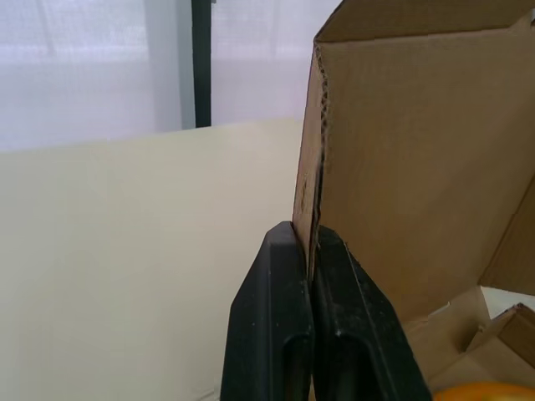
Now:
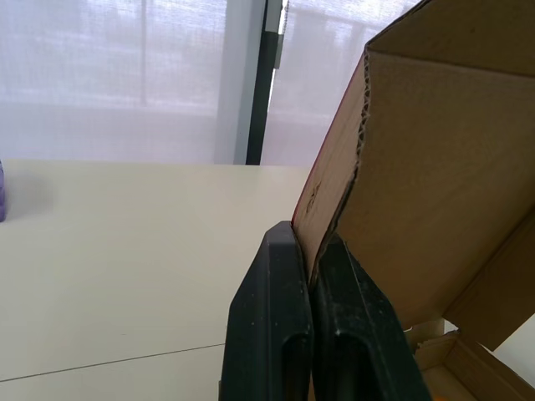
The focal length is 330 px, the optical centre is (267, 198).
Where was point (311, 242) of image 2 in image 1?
on the gripper
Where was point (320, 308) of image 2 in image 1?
on the gripper
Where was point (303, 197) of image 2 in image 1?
moved
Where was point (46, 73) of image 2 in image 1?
out of view
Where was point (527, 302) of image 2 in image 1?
out of view
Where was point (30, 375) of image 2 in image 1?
out of view
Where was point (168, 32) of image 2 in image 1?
out of view
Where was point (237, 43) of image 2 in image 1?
out of view
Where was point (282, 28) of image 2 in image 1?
out of view
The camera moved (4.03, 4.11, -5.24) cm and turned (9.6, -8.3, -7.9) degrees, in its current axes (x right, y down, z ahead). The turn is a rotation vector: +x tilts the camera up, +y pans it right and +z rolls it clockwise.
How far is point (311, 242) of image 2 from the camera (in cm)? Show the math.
Match in image 1: it moves with the camera, so can't triangulate
Depth ≈ 7.3 cm
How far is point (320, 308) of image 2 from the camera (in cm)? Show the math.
Match in image 1: it moves with the camera, so can't triangulate
Depth ≈ 6.3 cm
